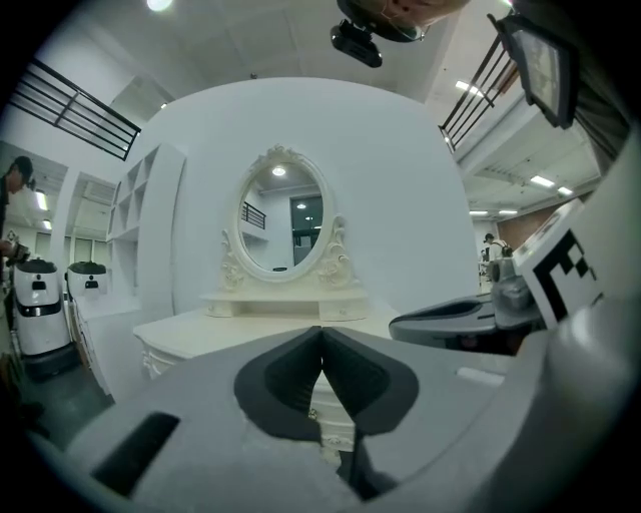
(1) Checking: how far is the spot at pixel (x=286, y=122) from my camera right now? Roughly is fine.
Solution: Roughly 78 centimetres.
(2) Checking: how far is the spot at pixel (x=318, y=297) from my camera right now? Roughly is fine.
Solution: Roughly 55 centimetres.
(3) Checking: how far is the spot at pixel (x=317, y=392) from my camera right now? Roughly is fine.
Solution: Roughly 22 centimetres.
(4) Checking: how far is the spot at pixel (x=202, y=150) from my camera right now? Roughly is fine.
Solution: Roughly 85 centimetres.
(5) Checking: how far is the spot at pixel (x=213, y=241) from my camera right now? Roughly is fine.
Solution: Roughly 76 centimetres.
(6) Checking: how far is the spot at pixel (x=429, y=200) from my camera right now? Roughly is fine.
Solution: Roughly 65 centimetres.
